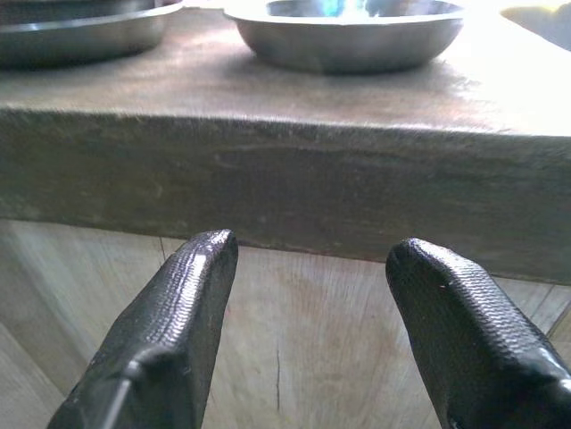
<question>For this image, determine the depth of pixel 414,219. I need it in inches.</question>
<answer>6.9 in</answer>
<question>Which has the lower depth value, pixel 263,236 or pixel 118,301?</question>
<answer>pixel 263,236</answer>
<question>Does pixel 351,234 or pixel 73,76 sit farther from the camera?</question>
<answer>pixel 73,76</answer>
<question>camera to pixel 14,147 distance pls
I need it in inches.</question>
<answer>7.7 in</answer>
